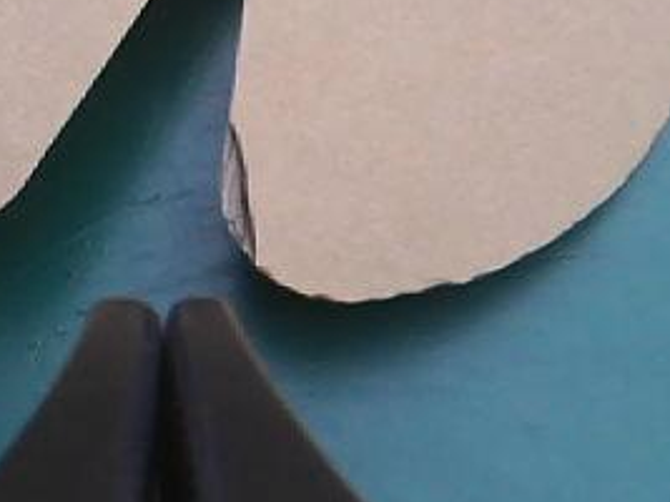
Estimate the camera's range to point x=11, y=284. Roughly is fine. ~24cm
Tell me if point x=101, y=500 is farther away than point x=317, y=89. no
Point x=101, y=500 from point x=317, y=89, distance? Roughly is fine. ~18cm
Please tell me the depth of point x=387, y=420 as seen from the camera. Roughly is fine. ~24cm
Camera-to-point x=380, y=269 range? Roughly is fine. ~25cm
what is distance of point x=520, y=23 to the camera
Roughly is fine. ~26cm
